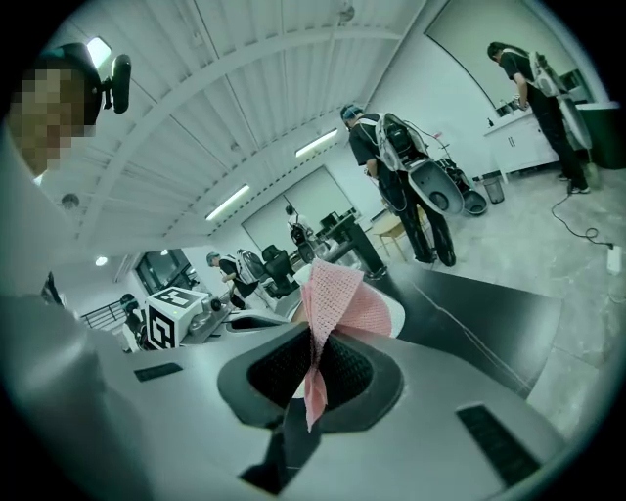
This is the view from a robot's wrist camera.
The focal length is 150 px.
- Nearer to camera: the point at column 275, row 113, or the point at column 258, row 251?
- The point at column 275, row 113
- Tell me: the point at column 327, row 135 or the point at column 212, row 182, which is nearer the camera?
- The point at column 212, row 182
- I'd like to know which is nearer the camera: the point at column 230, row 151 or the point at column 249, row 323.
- The point at column 249, row 323
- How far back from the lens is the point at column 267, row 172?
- 3.61 meters
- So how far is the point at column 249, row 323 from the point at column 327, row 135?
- 3.95 meters
